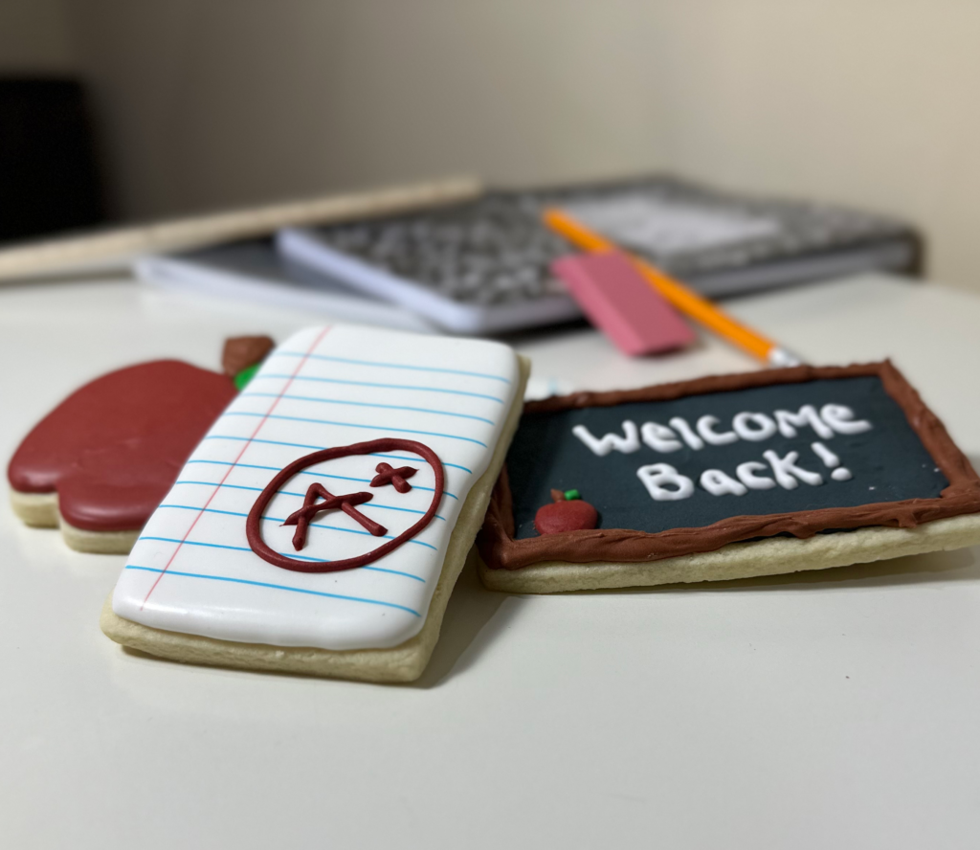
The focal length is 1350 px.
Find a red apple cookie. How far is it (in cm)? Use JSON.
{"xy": [119, 447], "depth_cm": 32.7}
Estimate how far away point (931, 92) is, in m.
0.507
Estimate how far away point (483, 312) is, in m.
0.433
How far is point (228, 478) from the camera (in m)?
0.297
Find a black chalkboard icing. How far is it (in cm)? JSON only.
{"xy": [636, 509], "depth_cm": 30.7}
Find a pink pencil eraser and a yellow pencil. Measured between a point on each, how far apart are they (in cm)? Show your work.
Pink pencil eraser: at (622, 302), depth ≈ 44.4 cm
Yellow pencil: at (676, 293), depth ≈ 45.9 cm
Offset in the image plane ≈ 2.0 cm
Depth offset = 45.9 − 44.4 = 1.5 cm
Total distance = √(offset in the image plane² + depth offset²) = √(2.0² + 1.5²) = 2.5 cm
